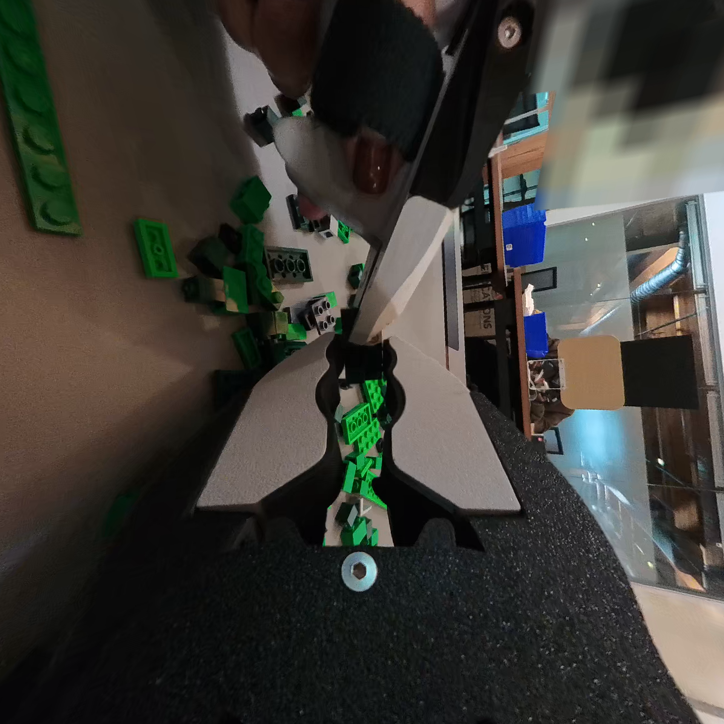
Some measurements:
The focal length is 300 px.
**What's the camera depth reading for the spot at pixel (558, 409)? Give it in mm. Digits only.**
2080

**the depth at the spot at pixel (11, 265)? Give it in mm. Digits only.**
67

**What depth would a depth sensor at the camera report for the spot at pixel (167, 339)? Give it in mm. Digits only.**
96

**Which is the more distant of the spot at pixel (100, 112) and the spot at pixel (476, 316)?**
spot at pixel (476, 316)

**Find the distance between the spot at pixel (477, 34) and the spot at pixel (558, 409). Give it in mm. Digits only.**
2434

**What's the depth of the spot at pixel (107, 175) in this frame? Give it in mm. Digits only.**
83

**I want to know how far the spot at pixel (477, 34) is from the camera. Give it in mm. Digits only.**
72

